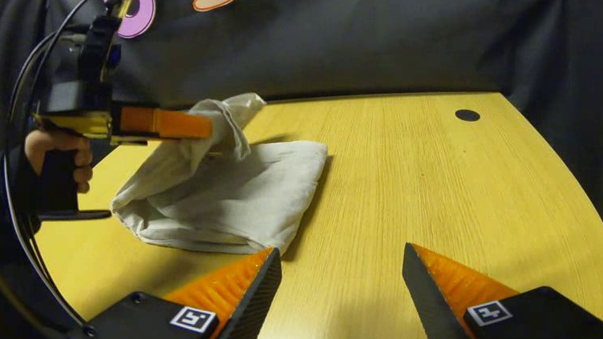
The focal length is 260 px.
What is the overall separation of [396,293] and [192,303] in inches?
8.48

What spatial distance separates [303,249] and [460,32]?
1.946 feet

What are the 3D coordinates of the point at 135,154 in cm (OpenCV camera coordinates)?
(-53.5, -3.8, 69.5)

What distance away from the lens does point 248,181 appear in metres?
0.400

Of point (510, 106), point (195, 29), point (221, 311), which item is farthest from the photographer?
point (195, 29)

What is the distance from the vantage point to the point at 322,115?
607 millimetres

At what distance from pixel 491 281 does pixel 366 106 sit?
57.3 centimetres

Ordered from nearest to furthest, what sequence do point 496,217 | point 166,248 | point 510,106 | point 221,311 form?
point 221,311, point 496,217, point 166,248, point 510,106

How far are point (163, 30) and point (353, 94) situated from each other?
0.612 meters

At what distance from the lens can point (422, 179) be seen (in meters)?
0.354

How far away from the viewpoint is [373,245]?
0.289m

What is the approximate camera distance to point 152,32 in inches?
22.77

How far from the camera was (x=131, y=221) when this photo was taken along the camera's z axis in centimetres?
35.8

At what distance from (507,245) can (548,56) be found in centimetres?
59.8

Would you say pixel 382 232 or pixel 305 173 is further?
pixel 305 173

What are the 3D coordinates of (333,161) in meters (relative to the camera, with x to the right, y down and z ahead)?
(0.056, -0.016, 0.444)

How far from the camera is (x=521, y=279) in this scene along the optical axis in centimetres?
18.0

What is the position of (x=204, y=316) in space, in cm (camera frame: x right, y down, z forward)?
(-3.8, 6.2, 7.6)

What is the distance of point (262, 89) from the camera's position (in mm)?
688

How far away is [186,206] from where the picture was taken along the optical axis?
1.202ft

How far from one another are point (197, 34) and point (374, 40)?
483mm

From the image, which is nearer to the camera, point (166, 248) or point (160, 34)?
point (166, 248)
